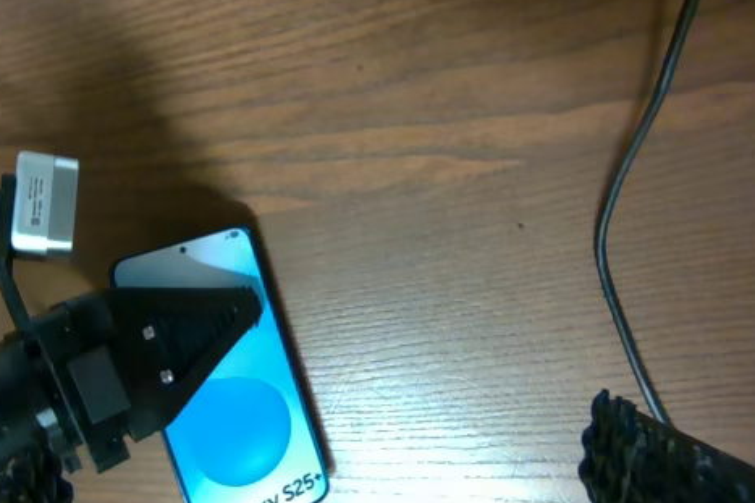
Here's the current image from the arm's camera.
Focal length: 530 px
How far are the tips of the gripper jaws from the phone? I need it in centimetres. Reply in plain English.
Looks like 18.8 centimetres.
